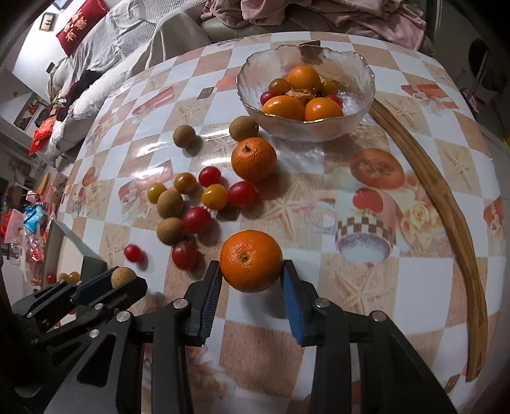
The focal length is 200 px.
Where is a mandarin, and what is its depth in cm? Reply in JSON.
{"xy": [250, 256], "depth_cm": 10.6}
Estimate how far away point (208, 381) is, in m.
0.126
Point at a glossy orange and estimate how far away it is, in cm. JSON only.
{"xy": [287, 107], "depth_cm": 14.0}
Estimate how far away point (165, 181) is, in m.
0.196
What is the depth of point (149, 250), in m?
0.178
